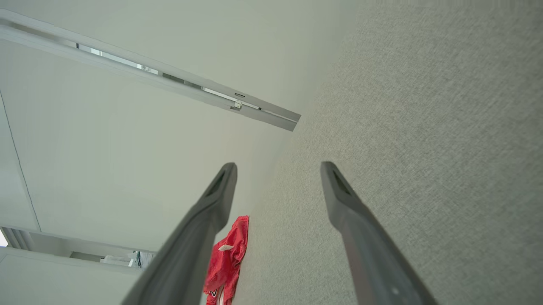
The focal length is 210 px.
Please determine how far apart the surface at (229, 173) and the surface at (424, 140) are. In inches, please.

about 6.0 inches

depth from camera for the surface at (459, 265)
In inches, please.

about 4.8 inches

I'd like the distance from the camera to the surface at (412, 176). In inches, please.

about 6.4 inches

Farther one, the surface at (424, 140) or the surface at (154, 84)?

the surface at (154, 84)

